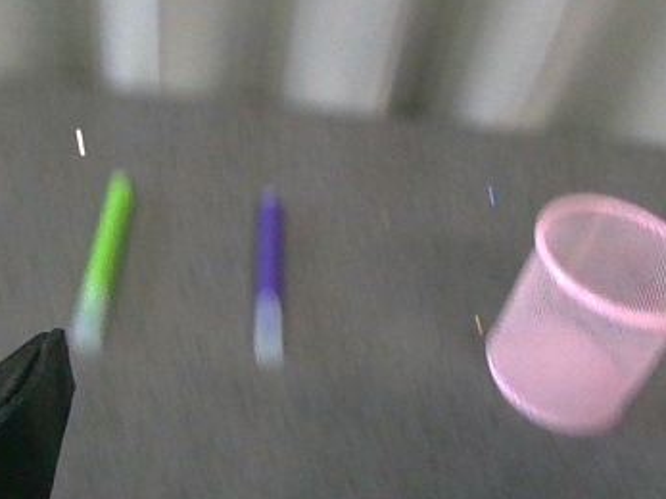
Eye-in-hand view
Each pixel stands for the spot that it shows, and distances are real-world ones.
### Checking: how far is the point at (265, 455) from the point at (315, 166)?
approx. 26.0 centimeters

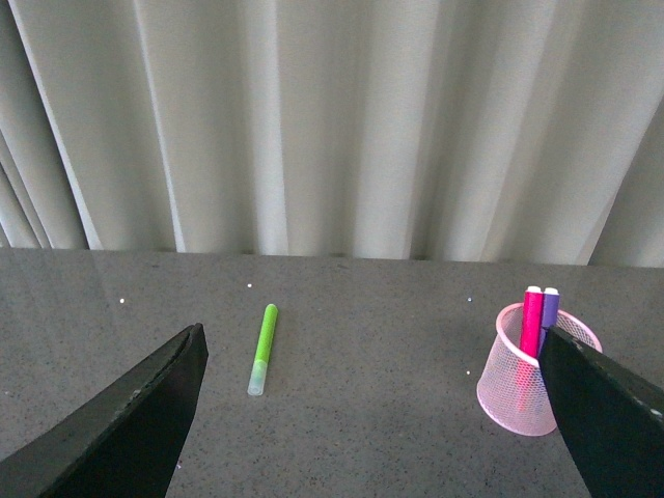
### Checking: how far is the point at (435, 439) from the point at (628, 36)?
approx. 51.9 centimeters

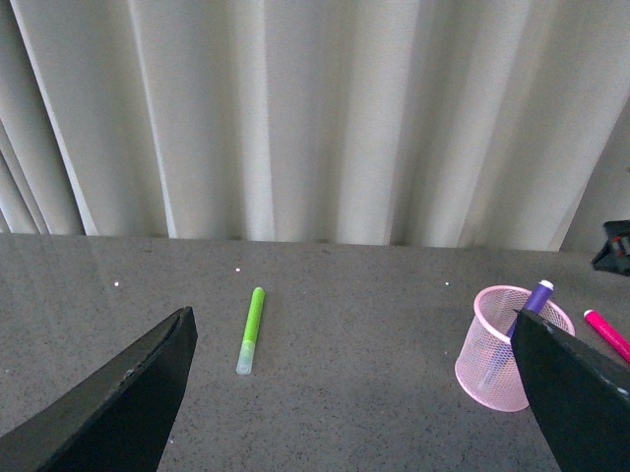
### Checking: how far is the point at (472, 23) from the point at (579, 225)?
approx. 39.3 centimeters

